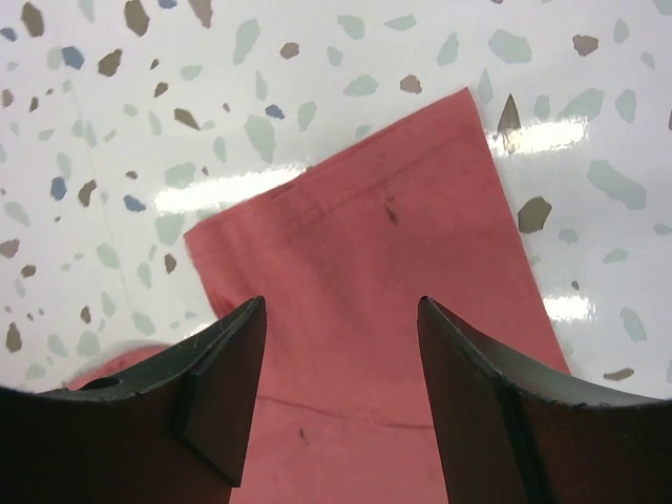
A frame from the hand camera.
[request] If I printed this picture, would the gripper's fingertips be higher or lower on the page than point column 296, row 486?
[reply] higher
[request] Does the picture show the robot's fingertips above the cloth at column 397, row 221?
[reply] no
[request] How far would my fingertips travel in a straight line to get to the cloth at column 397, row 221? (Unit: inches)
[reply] 3.4
